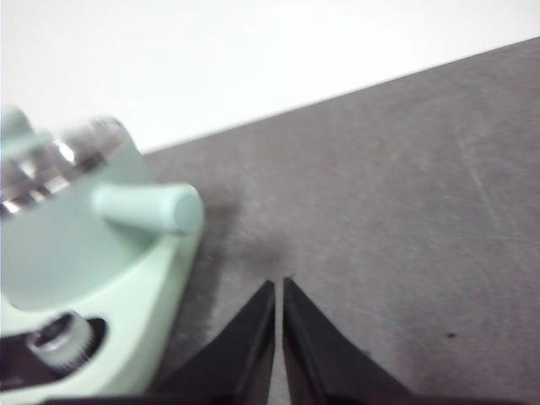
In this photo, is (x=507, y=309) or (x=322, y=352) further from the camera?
(x=507, y=309)

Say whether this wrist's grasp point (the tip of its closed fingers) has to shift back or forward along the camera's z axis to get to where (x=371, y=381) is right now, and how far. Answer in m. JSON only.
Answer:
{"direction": "back", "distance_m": 0.053}

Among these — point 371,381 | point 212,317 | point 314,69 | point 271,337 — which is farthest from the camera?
point 314,69

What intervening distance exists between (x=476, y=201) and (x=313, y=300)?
17.2 cm

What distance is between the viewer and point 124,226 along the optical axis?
296 millimetres

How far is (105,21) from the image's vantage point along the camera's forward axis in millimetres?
639

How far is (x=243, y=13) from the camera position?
624 millimetres

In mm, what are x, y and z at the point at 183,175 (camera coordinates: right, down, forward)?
(-145, -41, 592)

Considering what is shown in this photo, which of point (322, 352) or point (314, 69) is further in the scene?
point (314, 69)

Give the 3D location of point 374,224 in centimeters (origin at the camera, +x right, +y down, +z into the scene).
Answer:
(9.0, 2.1, 35.1)

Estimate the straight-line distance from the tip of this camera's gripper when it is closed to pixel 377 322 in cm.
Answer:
16.2

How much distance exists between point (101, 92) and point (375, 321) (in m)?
0.651

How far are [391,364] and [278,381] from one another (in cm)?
7.2

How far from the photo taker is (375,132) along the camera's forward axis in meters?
0.515

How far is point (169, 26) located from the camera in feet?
2.096

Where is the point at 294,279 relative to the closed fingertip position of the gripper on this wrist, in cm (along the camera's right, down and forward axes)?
(1.4, 3.7, 19.8)

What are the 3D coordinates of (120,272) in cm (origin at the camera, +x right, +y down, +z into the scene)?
(-12.4, 5.7, 30.3)

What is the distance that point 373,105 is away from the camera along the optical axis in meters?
0.601

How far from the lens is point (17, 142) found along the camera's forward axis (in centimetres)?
28.8

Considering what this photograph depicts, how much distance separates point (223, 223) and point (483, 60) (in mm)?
509

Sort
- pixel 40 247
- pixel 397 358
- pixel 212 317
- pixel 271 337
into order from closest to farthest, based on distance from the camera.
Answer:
pixel 271 337, pixel 397 358, pixel 40 247, pixel 212 317

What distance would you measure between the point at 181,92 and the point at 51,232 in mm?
481

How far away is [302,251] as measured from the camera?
1.147 feet

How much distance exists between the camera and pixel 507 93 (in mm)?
497

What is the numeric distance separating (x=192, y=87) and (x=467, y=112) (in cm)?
45.4

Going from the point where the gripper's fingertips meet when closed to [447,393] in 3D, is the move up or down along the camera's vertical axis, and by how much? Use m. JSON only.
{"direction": "down", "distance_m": 0.076}
